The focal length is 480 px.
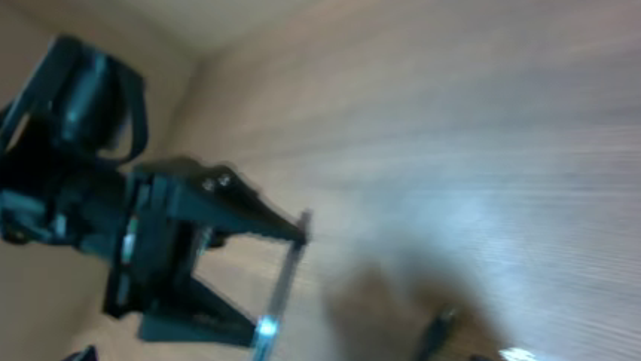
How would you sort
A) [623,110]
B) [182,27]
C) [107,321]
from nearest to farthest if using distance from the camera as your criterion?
1. [623,110]
2. [107,321]
3. [182,27]

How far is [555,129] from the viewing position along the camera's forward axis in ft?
1.038

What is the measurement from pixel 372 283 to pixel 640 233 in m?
0.173

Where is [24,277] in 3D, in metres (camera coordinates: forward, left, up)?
(0.796, 0.519, -0.169)

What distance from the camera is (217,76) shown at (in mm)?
830

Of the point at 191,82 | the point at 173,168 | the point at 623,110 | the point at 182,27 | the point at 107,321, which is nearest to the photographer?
the point at 173,168

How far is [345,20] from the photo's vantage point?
585 mm

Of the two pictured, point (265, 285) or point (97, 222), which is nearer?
point (97, 222)

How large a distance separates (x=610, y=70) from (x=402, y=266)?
180 millimetres

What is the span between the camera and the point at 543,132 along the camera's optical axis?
0.321 m

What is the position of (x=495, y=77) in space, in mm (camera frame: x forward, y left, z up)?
(372, -129, 76)

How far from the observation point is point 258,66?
0.720m

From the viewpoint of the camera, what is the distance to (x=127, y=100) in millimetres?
322

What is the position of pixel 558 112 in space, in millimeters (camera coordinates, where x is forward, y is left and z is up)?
(321, -151, 43)

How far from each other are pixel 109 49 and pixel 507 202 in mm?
780

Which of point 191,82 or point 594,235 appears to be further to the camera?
point 191,82

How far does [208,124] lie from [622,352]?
2.108 feet

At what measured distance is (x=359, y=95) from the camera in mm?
492

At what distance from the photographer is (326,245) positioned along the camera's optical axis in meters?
0.424

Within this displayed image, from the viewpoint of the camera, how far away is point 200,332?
0.931 ft

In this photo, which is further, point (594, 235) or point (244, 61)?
point (244, 61)

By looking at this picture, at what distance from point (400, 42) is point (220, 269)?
30.7 cm

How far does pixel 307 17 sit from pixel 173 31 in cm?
34.5
